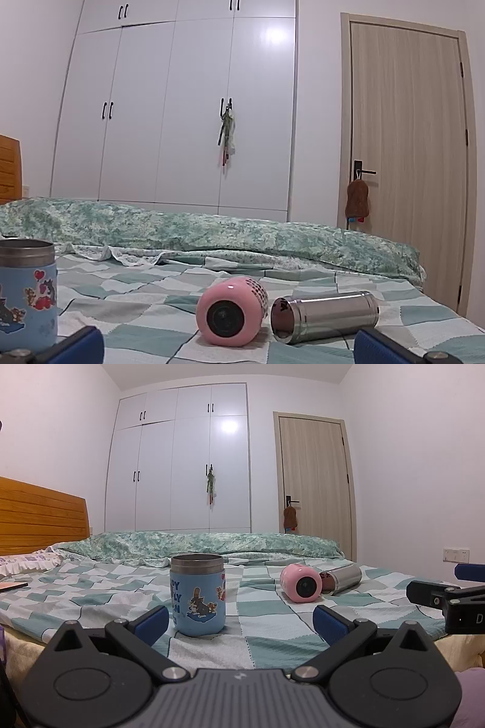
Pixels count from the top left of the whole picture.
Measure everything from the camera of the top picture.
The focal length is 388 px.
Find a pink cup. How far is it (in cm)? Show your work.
Pixel: (232, 313)
Edge pixels: (196, 311), (264, 311)
Size in the image = 264 - 196 = 68 px
Actual size ~ 8.2 cm
Depth = focal length * actual size / size in the image = 388 * 8.2 / 68 = 46.8 cm
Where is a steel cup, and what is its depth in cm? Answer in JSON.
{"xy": [326, 314], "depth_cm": 48.6}
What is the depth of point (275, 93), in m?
2.288
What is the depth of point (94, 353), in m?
0.121
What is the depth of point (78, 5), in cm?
247.7
